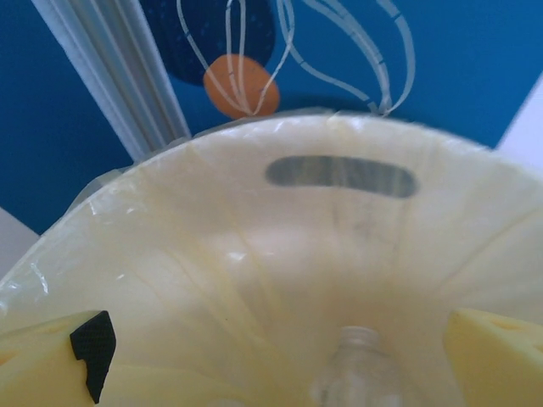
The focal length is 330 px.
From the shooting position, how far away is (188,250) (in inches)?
8.46

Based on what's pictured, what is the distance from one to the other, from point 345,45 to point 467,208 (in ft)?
0.393

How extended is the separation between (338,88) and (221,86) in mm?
90

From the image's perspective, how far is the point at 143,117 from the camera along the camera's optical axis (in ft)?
0.894

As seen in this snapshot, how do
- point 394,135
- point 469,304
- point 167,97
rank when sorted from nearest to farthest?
1. point 394,135
2. point 469,304
3. point 167,97

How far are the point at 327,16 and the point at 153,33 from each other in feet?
0.406

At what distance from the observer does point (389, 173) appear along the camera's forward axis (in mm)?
184

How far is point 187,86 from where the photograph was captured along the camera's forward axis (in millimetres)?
269

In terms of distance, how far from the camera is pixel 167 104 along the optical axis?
0.924 feet

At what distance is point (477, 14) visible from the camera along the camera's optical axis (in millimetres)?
172

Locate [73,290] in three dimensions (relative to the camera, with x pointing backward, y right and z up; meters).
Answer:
(-0.163, -0.098, -0.043)

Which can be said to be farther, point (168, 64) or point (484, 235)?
point (168, 64)

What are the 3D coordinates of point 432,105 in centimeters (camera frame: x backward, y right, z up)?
(-22.1, 10.7, 6.5)

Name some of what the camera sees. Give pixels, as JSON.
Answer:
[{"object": "clear bottle", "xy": [361, 368]}]

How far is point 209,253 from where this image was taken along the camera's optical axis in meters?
0.225

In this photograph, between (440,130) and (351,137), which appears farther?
(440,130)

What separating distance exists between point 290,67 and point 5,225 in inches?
8.10

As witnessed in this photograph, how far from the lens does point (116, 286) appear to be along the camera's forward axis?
186 mm
